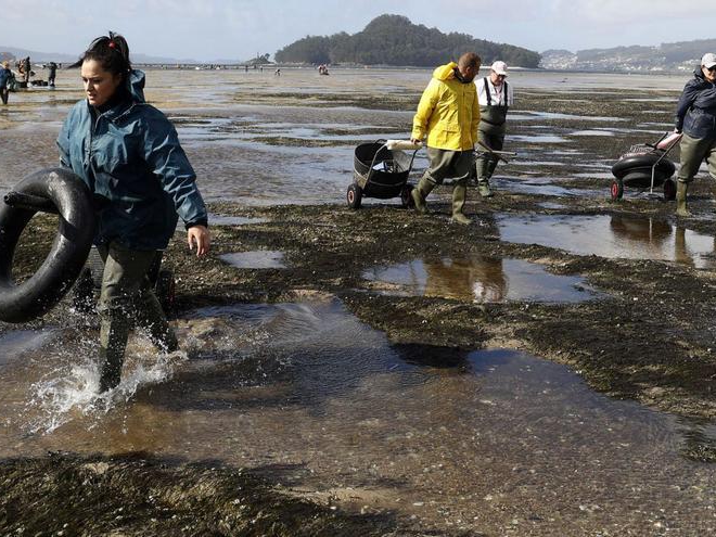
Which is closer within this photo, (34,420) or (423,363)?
(34,420)

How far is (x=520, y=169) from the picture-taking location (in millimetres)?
14631

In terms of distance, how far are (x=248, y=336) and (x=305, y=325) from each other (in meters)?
0.46

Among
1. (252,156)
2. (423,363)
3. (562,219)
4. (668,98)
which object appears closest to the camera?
(423,363)

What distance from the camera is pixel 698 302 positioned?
6.43 meters

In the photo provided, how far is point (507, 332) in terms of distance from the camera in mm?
5630

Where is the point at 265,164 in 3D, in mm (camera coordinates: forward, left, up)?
(14649, 1709, 1917)

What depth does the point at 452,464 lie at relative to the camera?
372 centimetres

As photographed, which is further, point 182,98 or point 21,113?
point 182,98

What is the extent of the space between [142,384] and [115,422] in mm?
490

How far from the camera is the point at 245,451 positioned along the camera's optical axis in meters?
3.80

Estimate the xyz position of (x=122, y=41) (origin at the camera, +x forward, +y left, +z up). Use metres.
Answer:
(3.97, 1.18, 1.14)

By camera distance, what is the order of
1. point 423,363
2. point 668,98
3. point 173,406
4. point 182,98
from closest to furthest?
point 173,406, point 423,363, point 182,98, point 668,98

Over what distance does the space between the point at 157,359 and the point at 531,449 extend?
235cm

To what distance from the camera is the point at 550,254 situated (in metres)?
8.00

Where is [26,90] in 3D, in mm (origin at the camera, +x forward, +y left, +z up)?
(40042, 16865, 9056)

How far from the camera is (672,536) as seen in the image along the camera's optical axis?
318cm

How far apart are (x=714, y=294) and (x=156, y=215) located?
471 centimetres

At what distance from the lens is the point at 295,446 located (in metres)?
3.88

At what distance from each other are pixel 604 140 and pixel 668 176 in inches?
377

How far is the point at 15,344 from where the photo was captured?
519 cm

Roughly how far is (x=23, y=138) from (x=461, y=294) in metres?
14.5

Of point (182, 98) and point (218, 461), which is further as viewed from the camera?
point (182, 98)
